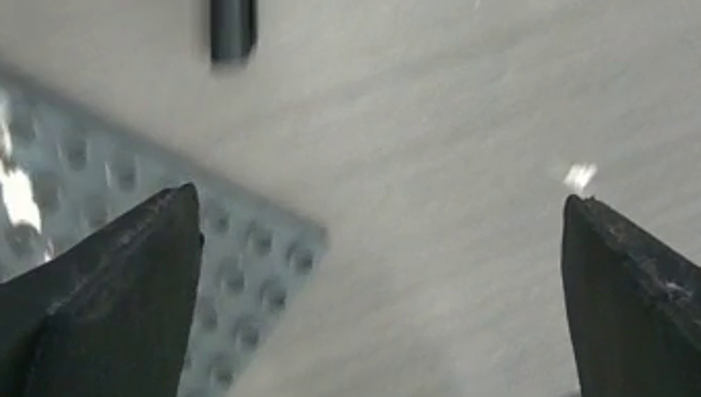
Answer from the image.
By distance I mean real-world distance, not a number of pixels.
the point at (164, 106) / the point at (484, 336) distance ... 15.3 cm
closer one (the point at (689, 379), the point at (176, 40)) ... The point at (689, 379)
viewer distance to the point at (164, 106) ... 27.1 cm
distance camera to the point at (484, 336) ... 34.5 cm
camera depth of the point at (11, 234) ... 26.8 cm
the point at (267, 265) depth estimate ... 29.7 cm
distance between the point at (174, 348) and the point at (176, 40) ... 14.7 cm
